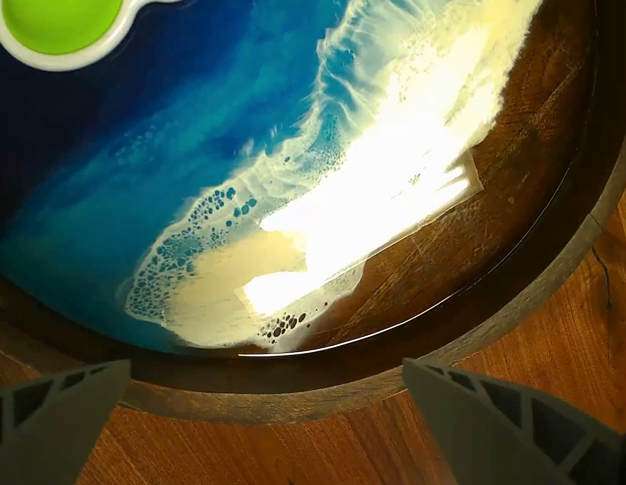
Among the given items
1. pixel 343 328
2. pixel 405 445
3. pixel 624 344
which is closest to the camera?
pixel 343 328

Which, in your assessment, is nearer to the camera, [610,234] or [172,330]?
[172,330]

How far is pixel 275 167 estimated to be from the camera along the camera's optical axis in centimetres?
20.1

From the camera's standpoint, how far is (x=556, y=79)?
0.23m

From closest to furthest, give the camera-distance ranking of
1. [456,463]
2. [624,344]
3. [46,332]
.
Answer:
[456,463] → [46,332] → [624,344]

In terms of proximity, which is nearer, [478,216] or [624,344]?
[478,216]

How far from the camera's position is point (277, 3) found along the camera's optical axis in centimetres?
19.1

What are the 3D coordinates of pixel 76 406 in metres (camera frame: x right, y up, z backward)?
(-0.050, -0.035, -0.077)

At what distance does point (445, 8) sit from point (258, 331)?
197mm

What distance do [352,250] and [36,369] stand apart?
0.16 meters

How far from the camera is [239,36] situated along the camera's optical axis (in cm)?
18.9

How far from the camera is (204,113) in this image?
190mm

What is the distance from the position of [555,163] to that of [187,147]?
207mm

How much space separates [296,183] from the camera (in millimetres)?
204

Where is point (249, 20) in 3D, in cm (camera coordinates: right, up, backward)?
(-2.9, 10.8, -18.9)

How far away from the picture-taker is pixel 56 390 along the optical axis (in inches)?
2.93

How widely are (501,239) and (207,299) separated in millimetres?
167

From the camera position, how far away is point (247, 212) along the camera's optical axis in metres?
0.20

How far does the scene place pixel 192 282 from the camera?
0.20 metres

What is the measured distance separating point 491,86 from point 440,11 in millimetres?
49

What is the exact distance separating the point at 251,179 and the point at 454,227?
113mm

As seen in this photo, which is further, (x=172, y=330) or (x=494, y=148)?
(x=494, y=148)

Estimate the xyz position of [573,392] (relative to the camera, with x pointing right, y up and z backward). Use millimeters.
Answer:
(189, -106, -277)
